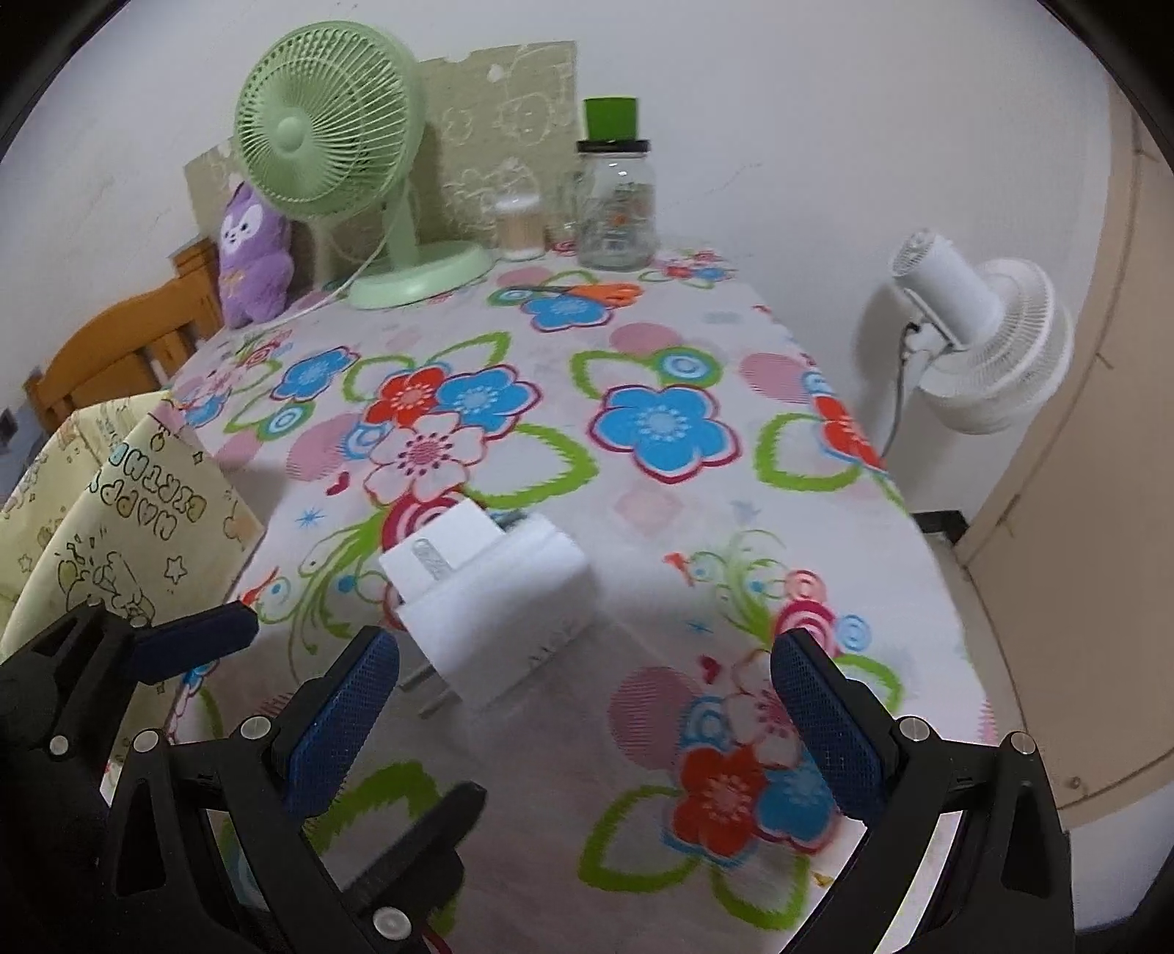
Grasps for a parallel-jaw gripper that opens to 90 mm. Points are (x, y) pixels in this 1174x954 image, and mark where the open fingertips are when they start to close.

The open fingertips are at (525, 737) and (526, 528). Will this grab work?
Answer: Yes

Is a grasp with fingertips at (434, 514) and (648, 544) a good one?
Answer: No

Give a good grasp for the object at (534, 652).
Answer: [[390, 613], [634, 656]]

